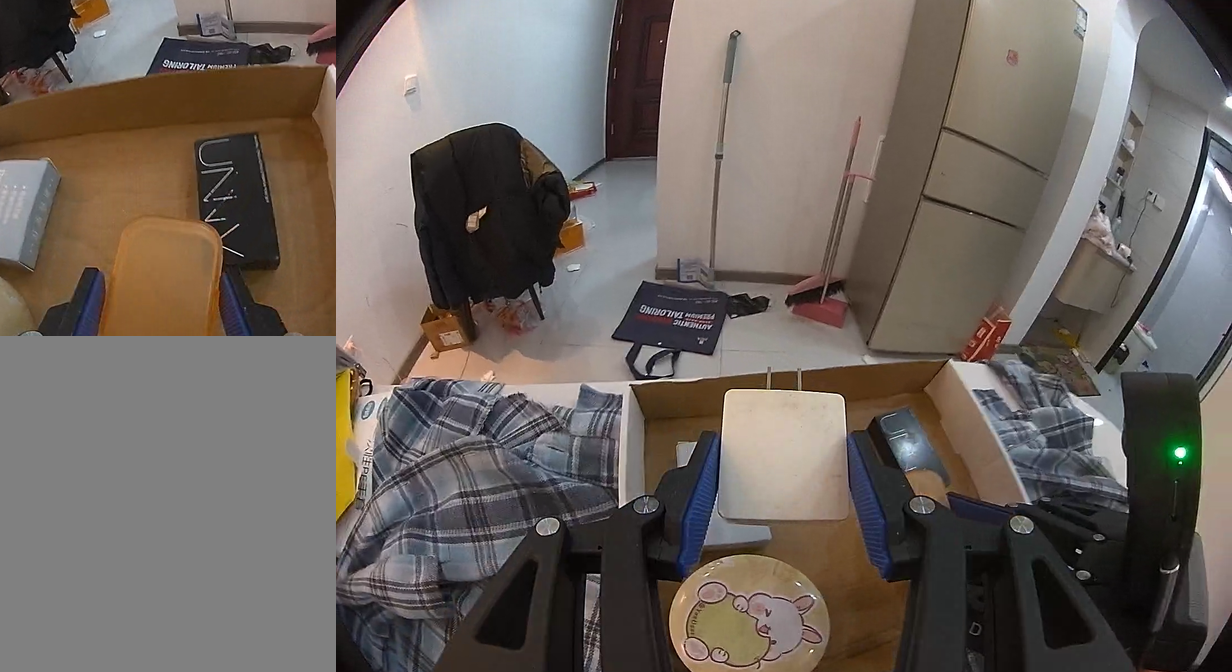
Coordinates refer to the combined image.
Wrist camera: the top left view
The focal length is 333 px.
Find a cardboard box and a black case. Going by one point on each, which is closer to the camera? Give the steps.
Cardboard box: at (160, 91), depth ≈ 17.8 cm
Black case: at (235, 204), depth ≈ 14.7 cm
Compare the depths: 14.7 < 17.8
Closer to the camera: black case
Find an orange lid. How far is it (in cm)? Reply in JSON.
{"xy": [162, 297], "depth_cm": 11.2}
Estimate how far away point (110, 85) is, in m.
0.178
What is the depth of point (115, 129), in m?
0.208
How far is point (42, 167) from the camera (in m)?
0.188
